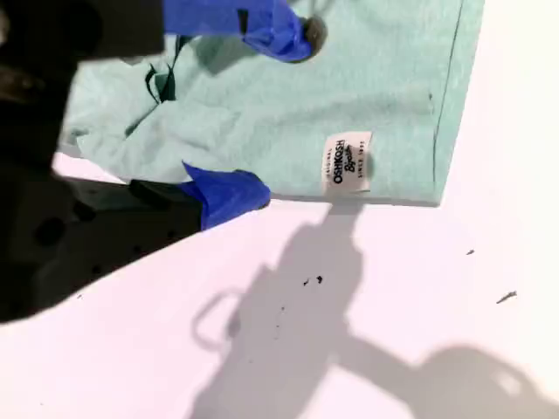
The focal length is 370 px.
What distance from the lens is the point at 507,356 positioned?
0.411ft

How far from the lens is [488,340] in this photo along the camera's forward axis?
128mm

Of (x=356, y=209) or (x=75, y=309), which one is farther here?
(x=75, y=309)

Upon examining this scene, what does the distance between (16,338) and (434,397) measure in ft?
0.99

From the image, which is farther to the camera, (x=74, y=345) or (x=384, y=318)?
(x=74, y=345)

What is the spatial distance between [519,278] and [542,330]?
0.02 m

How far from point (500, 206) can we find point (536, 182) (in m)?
0.01

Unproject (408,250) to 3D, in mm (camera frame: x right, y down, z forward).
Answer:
(42, 21, 144)

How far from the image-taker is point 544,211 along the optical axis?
0.402ft

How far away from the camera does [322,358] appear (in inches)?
6.30

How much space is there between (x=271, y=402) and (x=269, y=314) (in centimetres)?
4.1

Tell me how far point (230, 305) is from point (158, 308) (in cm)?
5.2

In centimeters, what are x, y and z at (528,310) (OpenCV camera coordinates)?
(7.3, 3.8, 12.3)

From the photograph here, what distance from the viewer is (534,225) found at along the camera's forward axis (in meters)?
0.12

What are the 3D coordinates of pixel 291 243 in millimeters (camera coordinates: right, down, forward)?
(-4, 21, 173)

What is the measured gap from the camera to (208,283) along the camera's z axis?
0.647 feet

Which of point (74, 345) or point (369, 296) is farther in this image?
point (74, 345)

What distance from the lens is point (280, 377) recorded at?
0.557 ft

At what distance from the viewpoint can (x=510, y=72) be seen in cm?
13.0

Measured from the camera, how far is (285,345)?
0.560ft

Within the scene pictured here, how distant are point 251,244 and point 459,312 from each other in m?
0.10
